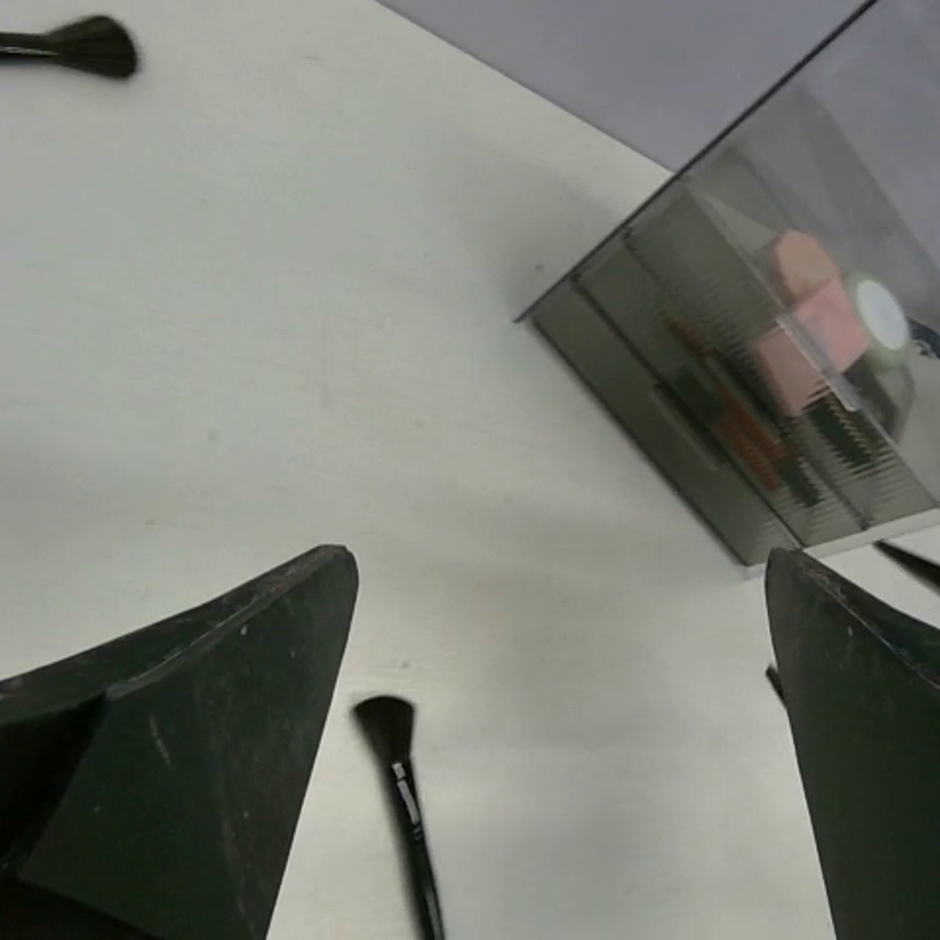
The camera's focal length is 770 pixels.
Would a 50 centimetres advance of the TCP along its approach vector fall short of the makeup brush at (96, 47)? Answer yes or no. -> no
What's the horizontal offset of the makeup brush at (96, 47) from the tool tip in this view? No need to be exact. Don't use digits. -> left by twenty-five centimetres
